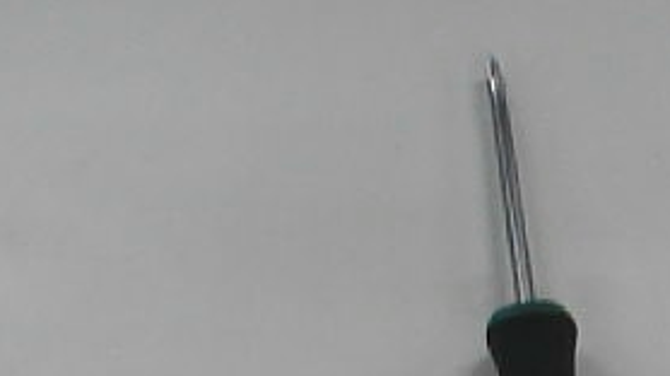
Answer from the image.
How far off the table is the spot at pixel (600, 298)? 0.0 inches
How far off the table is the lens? 11.9 inches
